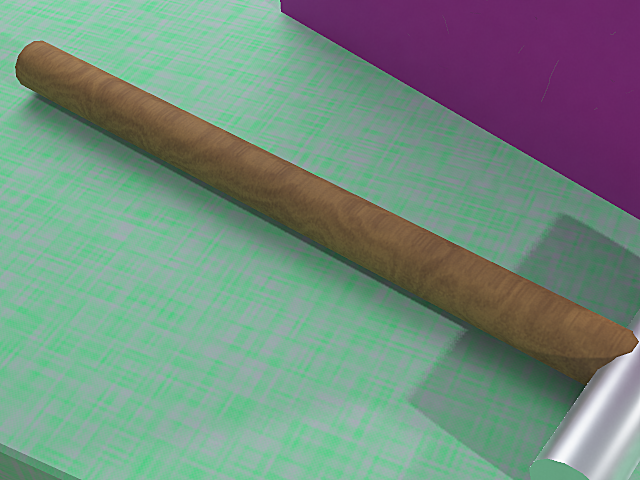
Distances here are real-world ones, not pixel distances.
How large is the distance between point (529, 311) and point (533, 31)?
12.5 cm

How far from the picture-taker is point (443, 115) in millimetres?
448

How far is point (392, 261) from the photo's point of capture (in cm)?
35.6

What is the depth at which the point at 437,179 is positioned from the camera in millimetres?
416

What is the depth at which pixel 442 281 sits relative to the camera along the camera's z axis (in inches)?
13.61

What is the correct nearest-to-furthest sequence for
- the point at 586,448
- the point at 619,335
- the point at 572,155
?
the point at 586,448 < the point at 619,335 < the point at 572,155

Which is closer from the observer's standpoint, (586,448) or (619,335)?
(586,448)

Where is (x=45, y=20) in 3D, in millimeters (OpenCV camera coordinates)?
(-153, -122, 519)

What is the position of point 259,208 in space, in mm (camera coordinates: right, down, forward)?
(-25, -13, 391)

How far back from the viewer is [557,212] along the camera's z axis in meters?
0.399

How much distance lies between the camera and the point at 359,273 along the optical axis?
1.240 ft

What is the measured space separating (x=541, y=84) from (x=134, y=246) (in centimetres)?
18.6

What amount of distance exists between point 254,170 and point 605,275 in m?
0.149

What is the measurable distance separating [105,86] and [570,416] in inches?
10.06

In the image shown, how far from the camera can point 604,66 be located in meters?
0.366

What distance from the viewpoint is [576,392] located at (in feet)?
1.096

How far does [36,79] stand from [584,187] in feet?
0.858

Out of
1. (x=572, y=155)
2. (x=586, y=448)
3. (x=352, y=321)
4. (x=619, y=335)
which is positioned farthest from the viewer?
(x=572, y=155)

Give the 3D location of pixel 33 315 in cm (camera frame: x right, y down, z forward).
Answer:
(-11.3, 3.0, 36.8)

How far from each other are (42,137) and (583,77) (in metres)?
0.250

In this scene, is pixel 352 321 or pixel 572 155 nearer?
pixel 352 321

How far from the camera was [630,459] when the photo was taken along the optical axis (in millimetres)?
292

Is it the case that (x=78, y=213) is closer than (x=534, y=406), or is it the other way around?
(x=534, y=406)
